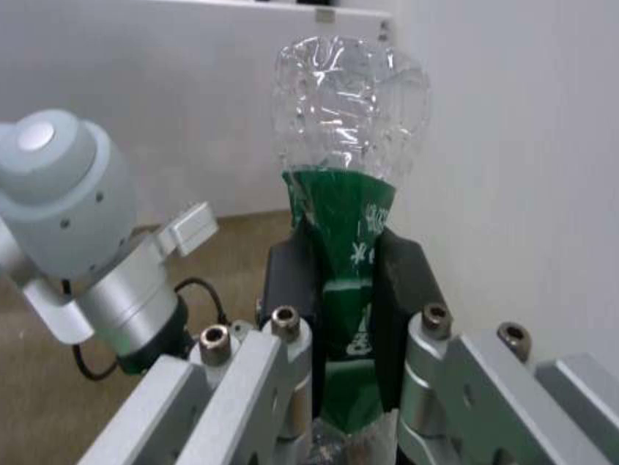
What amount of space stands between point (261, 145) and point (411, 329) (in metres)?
0.828

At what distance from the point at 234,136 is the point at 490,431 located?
2.726 feet

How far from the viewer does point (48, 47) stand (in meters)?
0.641

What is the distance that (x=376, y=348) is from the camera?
110 mm

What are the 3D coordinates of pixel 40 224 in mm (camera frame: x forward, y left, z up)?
(272, 206, 4)

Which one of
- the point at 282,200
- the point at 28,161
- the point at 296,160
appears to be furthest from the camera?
the point at 282,200

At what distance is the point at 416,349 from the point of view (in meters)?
0.087

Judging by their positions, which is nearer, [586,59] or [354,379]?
[354,379]

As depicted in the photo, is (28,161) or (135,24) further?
(135,24)

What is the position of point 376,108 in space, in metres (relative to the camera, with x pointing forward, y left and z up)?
(0.108, -0.020, 0.028)

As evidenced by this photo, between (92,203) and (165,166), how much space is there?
0.570m

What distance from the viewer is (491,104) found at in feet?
1.944

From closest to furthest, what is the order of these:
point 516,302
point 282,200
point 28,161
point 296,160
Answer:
1. point 296,160
2. point 28,161
3. point 516,302
4. point 282,200

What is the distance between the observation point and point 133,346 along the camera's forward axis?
34.0cm

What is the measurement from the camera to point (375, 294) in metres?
0.110

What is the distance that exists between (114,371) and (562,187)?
0.777 m

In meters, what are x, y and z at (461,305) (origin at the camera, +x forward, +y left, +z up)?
(0.699, -0.295, -0.106)

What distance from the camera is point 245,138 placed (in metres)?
0.859

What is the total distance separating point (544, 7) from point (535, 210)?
8.23 inches

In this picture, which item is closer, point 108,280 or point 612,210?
point 108,280

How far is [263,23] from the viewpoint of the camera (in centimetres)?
74.9

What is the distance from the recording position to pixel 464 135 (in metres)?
0.657

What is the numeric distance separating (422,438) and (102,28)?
76.5cm
